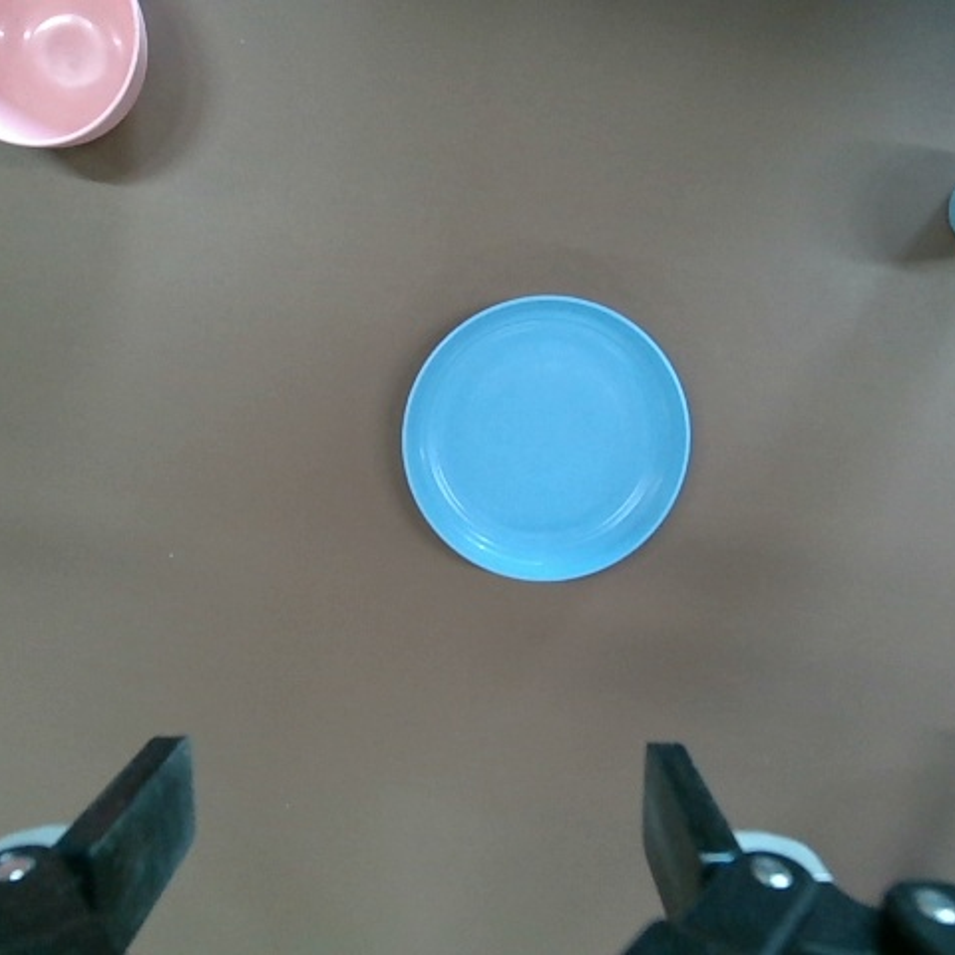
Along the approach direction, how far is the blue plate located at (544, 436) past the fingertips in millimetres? 392 millimetres.
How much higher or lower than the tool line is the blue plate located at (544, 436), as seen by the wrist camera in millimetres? Up 46 millimetres.
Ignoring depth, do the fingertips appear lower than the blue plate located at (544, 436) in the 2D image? Yes.
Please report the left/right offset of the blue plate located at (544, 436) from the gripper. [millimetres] Right 62 millimetres.
